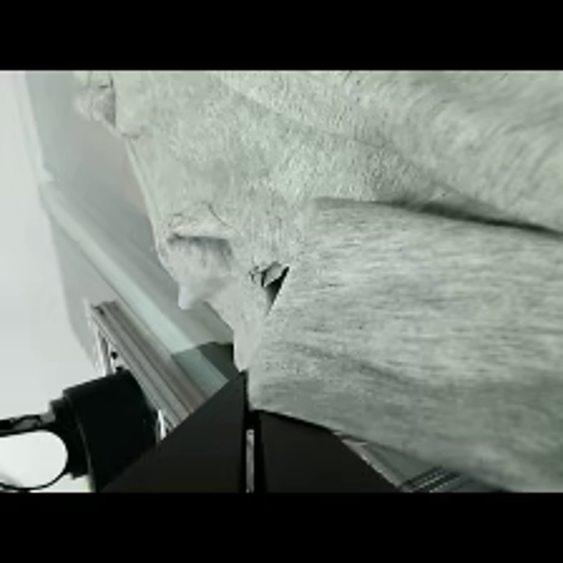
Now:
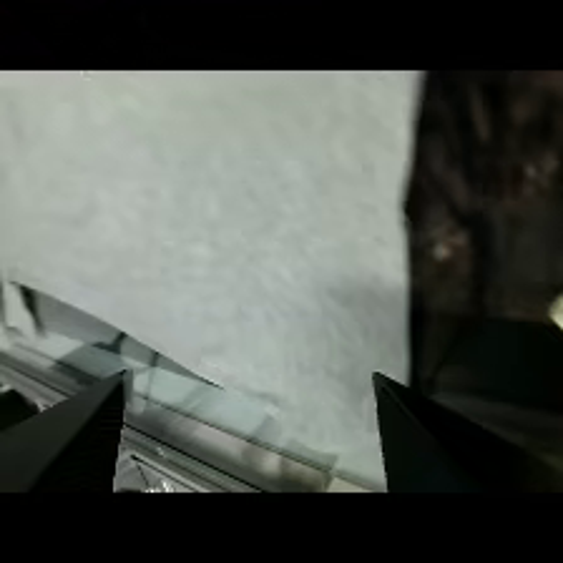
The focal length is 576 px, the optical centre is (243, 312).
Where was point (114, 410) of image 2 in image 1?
on the gripper
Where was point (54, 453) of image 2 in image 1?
on the gripper
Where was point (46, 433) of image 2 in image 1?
on the gripper
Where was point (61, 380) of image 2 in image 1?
[178, 384]
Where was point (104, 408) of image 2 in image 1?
on the gripper
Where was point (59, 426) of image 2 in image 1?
on the gripper
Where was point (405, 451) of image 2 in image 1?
on the gripper
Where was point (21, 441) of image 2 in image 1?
on the gripper
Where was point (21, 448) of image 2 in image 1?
on the gripper
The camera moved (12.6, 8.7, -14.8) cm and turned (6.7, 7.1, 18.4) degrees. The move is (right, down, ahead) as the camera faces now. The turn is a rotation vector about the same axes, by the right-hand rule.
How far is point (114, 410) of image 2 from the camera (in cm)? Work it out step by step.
In image 1: it moves with the camera, so can't triangulate
Estimated depth: about 17.9 cm
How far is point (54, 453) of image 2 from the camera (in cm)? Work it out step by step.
In image 1: it moves with the camera, so can't triangulate
Estimated depth: about 13.7 cm
